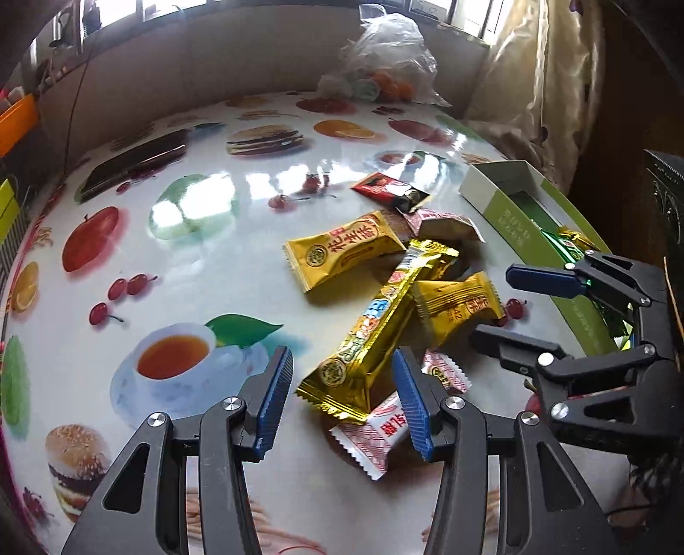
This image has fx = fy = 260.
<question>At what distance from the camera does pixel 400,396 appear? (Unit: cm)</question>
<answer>Maybe 10 cm.</answer>
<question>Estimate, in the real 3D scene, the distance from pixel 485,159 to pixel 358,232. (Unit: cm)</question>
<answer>roughly 29 cm</answer>
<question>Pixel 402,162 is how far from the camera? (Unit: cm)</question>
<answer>Depth: 26 cm.</answer>
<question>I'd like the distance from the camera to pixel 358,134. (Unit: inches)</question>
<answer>That's 12 in.</answer>
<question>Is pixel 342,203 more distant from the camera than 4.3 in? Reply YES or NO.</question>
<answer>YES</answer>
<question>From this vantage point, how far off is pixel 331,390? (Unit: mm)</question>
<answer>Looks like 117 mm.</answer>
